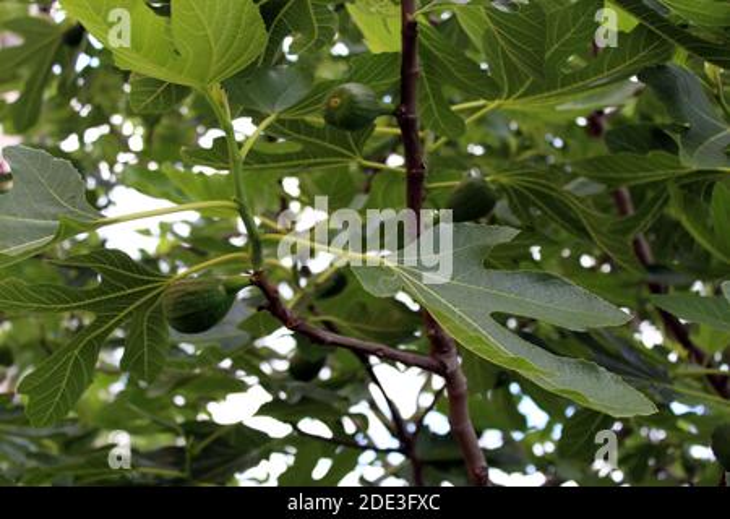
What is the direct line distance between the green fig at (197, 305) and the large green leaf at (518, 299) in cm? Answer in JSON. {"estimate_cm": 19.2}
I need the actual distance from the point at (106, 257) to the brown branch at (338, 338), not the on-screen one. (Unit: cm) Answer in JSON. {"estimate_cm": 14.8}
What's the range from the camera to the point at (500, 257) in cm? Answer in JSON. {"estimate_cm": 115.5}
Depth of the green fig at (197, 305) from the viewer in cm? Answer in JSON. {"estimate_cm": 97.4}
What's the depth of the brown branch at (338, 338) in this frame in cm? Answer in JSON. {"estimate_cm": 100.3}
